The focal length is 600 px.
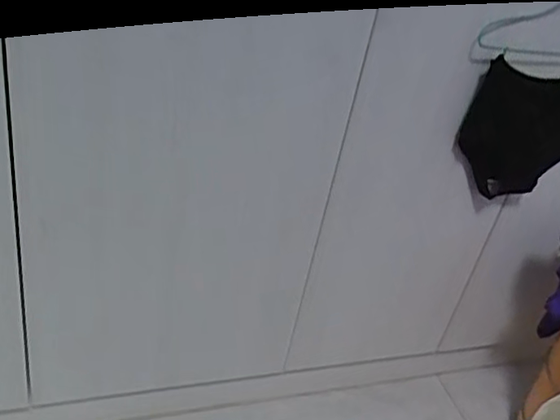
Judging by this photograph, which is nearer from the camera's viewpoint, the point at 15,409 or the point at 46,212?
the point at 46,212

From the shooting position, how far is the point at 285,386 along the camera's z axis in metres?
1.405

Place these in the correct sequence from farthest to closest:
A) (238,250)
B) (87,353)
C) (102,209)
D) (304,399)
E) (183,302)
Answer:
1. (304,399)
2. (87,353)
3. (183,302)
4. (238,250)
5. (102,209)

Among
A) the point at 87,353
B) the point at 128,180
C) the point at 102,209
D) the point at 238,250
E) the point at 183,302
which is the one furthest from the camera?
the point at 87,353

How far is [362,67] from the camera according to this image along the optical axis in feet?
2.551

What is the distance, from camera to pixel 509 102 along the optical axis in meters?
0.940

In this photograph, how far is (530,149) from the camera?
1.018 metres

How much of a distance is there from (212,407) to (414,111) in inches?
33.04

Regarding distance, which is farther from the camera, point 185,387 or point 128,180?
point 185,387

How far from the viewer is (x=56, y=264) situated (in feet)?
3.663

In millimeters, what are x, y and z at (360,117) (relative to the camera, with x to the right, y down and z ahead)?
(114, -131, 854)

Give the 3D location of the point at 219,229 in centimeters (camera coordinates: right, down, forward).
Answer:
(-9.9, 3.2, 98.6)

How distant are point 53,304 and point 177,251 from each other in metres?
0.331

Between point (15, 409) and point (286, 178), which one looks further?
point (15, 409)

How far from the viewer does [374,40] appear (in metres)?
0.765

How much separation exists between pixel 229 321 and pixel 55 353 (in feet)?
1.254

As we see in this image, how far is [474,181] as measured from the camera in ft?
3.424

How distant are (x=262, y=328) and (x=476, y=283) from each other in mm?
472

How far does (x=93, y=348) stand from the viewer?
4.271ft

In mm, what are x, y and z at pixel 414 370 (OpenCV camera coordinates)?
(334, 398, 1484)

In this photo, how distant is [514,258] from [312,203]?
507 mm

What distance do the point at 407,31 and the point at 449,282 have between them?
0.645 meters

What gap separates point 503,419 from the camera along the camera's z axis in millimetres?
1586
